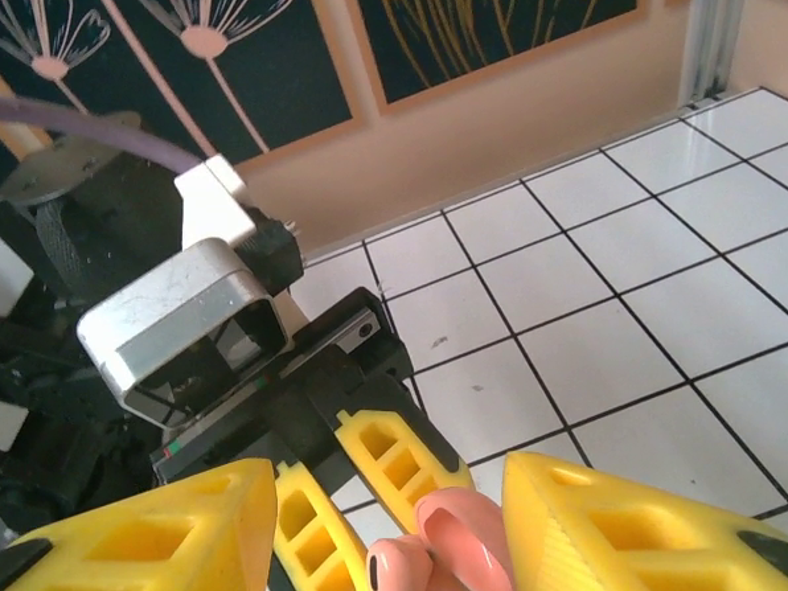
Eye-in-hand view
Do we move right or left to line up with the tile at pixel <668, 443>?

right

The tile at pixel <668, 443> — how far ahead of the fingertips along the approach axis?

~0.218 m

